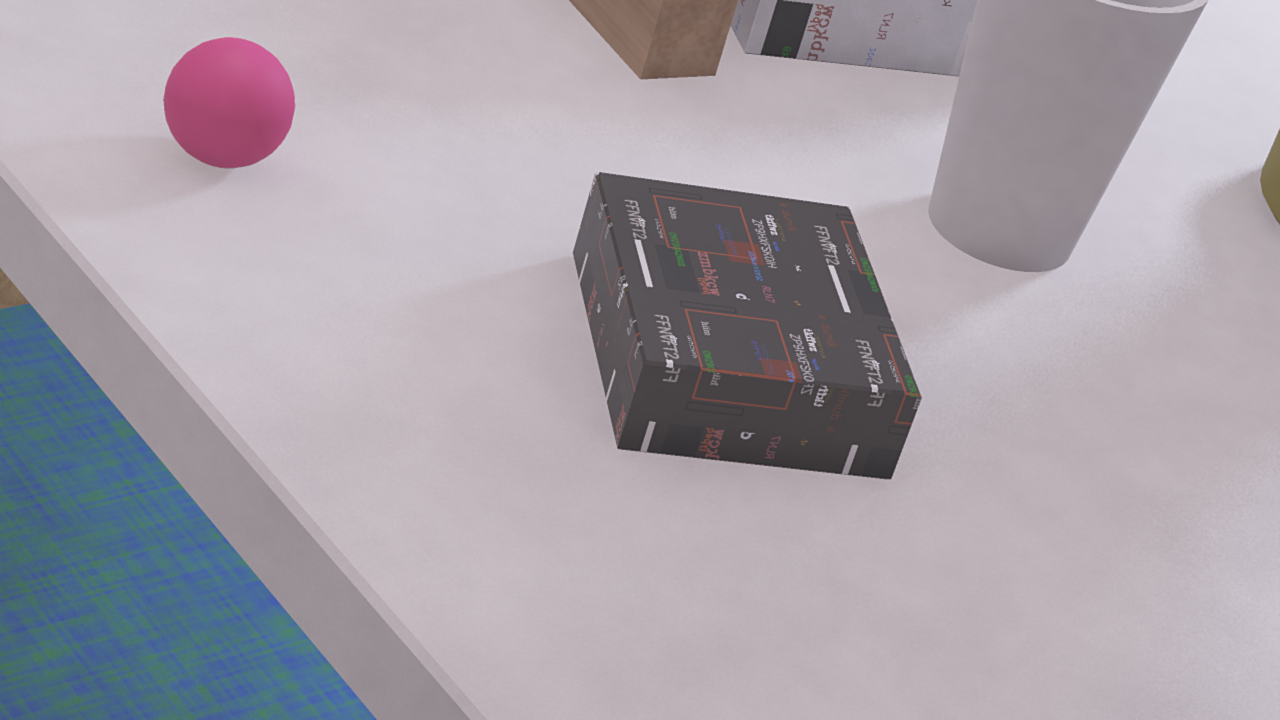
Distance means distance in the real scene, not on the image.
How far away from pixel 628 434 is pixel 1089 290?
198 mm

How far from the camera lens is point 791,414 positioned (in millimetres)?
721

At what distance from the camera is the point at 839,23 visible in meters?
0.924

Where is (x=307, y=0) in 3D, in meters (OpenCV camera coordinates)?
(-0.105, -0.113, 0.878)

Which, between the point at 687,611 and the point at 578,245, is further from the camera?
the point at 578,245

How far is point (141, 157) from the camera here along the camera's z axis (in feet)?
2.553

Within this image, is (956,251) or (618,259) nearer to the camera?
(618,259)

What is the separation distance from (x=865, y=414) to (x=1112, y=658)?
0.292ft

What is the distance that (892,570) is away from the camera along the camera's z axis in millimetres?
707

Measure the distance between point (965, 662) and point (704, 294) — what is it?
0.405 feet

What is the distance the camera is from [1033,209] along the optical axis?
0.834 m

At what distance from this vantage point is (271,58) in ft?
2.532

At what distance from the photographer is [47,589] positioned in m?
1.584

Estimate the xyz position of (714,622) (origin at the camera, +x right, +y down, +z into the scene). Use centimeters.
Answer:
(1.8, 6.3, 67.2)

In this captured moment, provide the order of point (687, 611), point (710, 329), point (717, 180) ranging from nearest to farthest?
point (687, 611), point (710, 329), point (717, 180)

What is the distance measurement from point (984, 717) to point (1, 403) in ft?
3.772

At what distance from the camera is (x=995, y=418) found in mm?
778
